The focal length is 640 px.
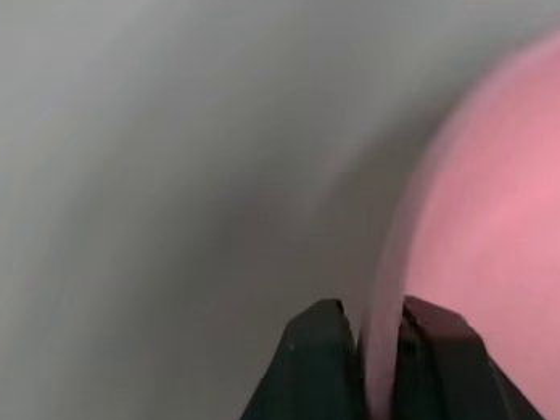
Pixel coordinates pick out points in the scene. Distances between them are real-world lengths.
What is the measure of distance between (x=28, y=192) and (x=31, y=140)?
0.01 meters

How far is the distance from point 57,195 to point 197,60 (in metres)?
0.05

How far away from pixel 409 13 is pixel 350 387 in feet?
0.43

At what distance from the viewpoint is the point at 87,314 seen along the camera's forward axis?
129mm

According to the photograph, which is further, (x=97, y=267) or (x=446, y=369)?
(x=97, y=267)

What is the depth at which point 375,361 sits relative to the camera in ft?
0.24

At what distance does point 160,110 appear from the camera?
0.15m

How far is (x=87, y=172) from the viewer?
14.2cm

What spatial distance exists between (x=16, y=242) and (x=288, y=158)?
0.204ft

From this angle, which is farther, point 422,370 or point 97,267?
point 97,267

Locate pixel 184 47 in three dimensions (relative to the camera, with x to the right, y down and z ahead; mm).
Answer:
(-23, -40, 158)

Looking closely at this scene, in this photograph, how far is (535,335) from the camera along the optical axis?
12.1 cm

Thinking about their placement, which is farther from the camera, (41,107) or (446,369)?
(41,107)

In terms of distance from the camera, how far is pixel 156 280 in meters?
0.13

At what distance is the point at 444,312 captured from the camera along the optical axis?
0.08 m

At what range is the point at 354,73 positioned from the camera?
0.16 metres

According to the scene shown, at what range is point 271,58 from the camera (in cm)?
16.1

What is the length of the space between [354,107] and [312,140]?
15 mm

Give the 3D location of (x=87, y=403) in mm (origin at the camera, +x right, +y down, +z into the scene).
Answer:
(-37, 37, 121)

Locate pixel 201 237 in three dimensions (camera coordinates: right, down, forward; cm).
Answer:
(-1.7, 0.6, 13.9)
